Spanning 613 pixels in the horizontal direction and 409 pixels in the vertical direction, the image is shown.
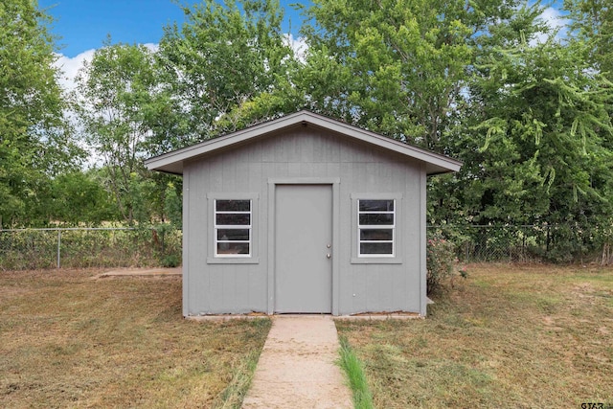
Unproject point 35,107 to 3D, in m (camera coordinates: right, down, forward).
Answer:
(-8.35, -2.99, 12.54)

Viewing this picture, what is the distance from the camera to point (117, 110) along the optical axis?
44.6ft

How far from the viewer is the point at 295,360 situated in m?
4.33

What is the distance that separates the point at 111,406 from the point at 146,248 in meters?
8.43

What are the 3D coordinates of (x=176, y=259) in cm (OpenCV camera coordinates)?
(-355, 149, 1111)

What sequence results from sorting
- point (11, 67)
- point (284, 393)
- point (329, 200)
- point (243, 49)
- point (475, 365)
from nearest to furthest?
point (284, 393) → point (475, 365) → point (329, 200) → point (11, 67) → point (243, 49)

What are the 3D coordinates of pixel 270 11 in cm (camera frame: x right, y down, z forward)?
(-141, -760, 1596)

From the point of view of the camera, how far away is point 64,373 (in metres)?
4.10

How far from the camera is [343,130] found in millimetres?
5883

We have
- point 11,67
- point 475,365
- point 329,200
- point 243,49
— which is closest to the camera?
point 475,365

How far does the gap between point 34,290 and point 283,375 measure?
22.9ft

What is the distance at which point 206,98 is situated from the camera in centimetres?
1459

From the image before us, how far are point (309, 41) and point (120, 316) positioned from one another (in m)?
13.5

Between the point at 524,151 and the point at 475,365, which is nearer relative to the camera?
the point at 475,365

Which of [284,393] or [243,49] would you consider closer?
[284,393]

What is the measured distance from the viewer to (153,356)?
4.55 meters

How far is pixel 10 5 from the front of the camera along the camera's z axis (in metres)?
12.4

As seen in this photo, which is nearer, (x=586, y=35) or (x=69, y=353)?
(x=69, y=353)

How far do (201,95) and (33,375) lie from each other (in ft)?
39.9

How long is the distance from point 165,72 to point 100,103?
242cm

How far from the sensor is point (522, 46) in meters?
11.8

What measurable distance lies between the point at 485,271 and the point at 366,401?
8.62m

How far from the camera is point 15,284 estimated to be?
9062 millimetres
